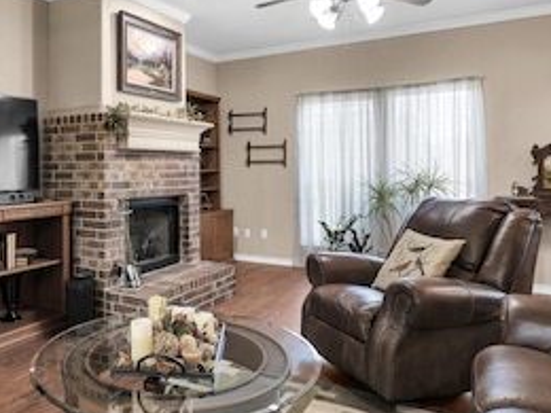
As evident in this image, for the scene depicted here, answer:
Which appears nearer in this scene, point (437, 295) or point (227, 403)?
point (227, 403)

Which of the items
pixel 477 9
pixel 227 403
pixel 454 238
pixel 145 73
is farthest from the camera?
pixel 477 9

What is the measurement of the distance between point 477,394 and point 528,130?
4.00 m

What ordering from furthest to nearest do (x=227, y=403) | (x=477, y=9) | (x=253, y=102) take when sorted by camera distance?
1. (x=253, y=102)
2. (x=477, y=9)
3. (x=227, y=403)

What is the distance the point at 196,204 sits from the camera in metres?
4.84

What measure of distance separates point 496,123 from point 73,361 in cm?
470

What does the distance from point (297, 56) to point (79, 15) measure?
2956 mm

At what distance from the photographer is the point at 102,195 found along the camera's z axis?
11.9ft

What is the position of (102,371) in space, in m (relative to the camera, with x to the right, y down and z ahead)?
(-0.65, 0.61, 1.85)

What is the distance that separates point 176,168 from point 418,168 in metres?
2.52

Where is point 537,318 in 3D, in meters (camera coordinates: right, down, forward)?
(0.98, 0.43, 2.36)

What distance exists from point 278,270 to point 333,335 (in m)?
3.05

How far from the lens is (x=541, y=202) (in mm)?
5080

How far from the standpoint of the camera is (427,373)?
2703mm

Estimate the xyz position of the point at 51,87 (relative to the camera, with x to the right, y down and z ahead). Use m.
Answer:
(-1.81, -0.95, 3.79)

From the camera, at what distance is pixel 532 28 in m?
5.28

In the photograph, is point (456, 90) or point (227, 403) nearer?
point (227, 403)

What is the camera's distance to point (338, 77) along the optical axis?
5.92 metres

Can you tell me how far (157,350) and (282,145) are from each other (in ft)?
15.1

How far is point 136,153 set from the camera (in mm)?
3977

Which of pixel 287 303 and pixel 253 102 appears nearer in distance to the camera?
pixel 287 303

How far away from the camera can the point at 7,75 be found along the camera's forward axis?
3.42 meters

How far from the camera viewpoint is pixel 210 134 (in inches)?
253
